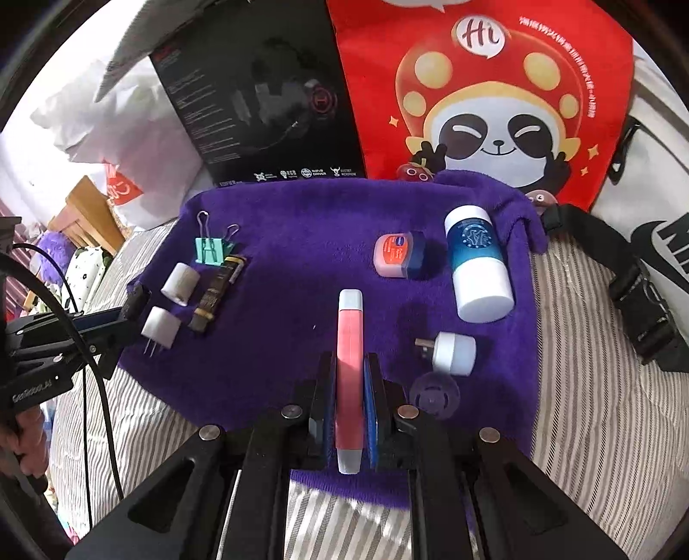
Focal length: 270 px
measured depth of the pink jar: 17.3 cm
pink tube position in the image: (350, 353)
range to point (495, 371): 13.6 cm
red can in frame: no
